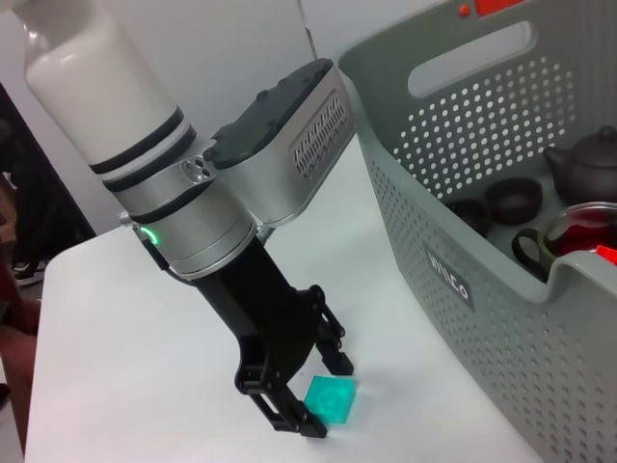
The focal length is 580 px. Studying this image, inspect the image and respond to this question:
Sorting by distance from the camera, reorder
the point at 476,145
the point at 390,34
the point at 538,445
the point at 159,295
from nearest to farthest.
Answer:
1. the point at 538,445
2. the point at 390,34
3. the point at 476,145
4. the point at 159,295

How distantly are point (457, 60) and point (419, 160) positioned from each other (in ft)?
1.18

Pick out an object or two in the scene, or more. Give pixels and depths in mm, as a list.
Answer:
- dark teapot (582, 161): 473 mm
- bin (453, 241): 286 mm

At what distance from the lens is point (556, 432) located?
29.3cm

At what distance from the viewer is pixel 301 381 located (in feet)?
1.45

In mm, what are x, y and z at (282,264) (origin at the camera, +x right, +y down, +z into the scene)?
(-30, 29, 565)

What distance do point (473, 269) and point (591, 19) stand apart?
0.30 metres

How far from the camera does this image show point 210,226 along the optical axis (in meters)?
0.30

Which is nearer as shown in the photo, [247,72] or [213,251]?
[213,251]

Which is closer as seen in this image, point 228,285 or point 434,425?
point 228,285

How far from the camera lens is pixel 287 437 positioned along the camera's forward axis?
1.328ft

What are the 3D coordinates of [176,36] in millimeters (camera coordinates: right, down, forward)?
(-172, -248, 735)

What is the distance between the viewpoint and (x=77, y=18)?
0.25 metres

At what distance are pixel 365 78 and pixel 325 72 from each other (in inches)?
5.10

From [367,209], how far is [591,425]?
0.36 meters

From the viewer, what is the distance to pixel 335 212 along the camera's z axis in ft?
2.00

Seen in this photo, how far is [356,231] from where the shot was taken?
570mm

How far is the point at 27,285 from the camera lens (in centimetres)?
212.0
